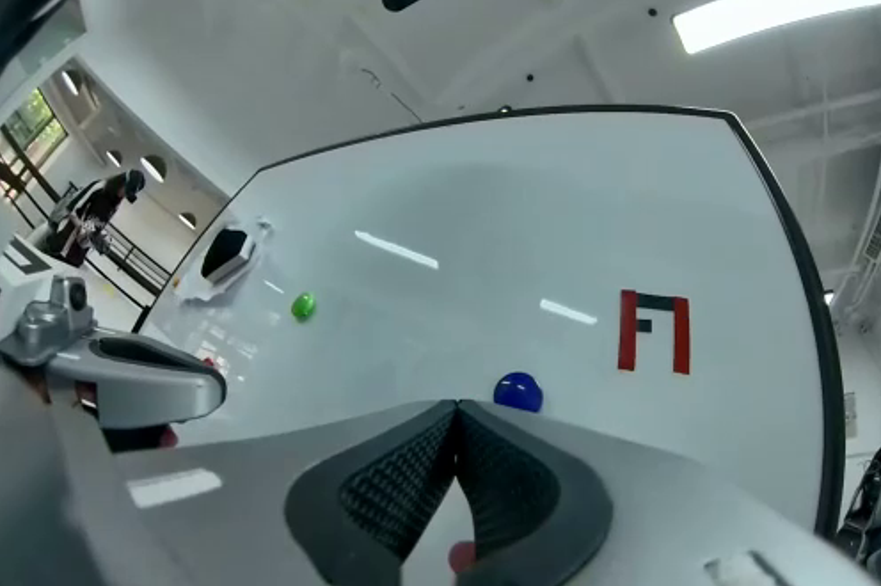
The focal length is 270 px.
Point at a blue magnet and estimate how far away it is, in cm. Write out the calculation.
Pixel: (517, 391)
Edges: (496, 385), (542, 395)
Size in the image = sqrt((542 - 496)^2 + (395 - 385)^2) = 47 px
Actual size: about 2.8 cm
Depth = focal length * actual size / size in the image = 270 * 2.8 / 47 = 16.1 cm
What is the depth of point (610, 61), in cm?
158.2
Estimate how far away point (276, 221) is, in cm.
44.1
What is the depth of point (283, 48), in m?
2.09
